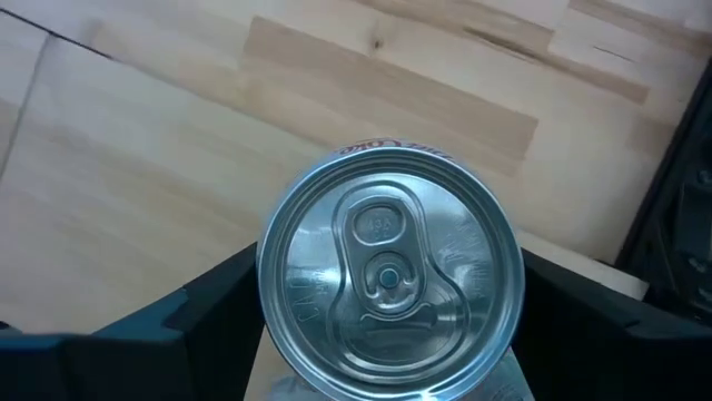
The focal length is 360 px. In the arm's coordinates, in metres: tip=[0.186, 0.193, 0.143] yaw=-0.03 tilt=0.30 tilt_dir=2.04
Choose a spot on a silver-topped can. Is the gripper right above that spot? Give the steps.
Silver-topped can: pixel (392, 267)
Where the gripper would land: (387, 262)
Gap right in the image ≈ 0.002 m
Gap up in the image ≈ 0.004 m
Image right, in the arm's axes = (cos(yaw), sin(yaw)) = (cos(-0.03), sin(-0.03)) = (1.000, -0.030)
Image up, in the arm's axes = (-sin(yaw), cos(yaw)) = (0.030, 1.000)
Move = gap right · image right + gap up · image up = 0.002 · (1.000, -0.030) + 0.004 · (0.030, 1.000) = (0.002, 0.004) m
New position = tip + move = (0.186, 0.193) + (0.002, 0.004) = (0.188, 0.197) m
Distance to move = √(0.002² + 0.004²) = 0.004 m
Lined up (within 0.02 m)? 0.004 < 0.02, so yes
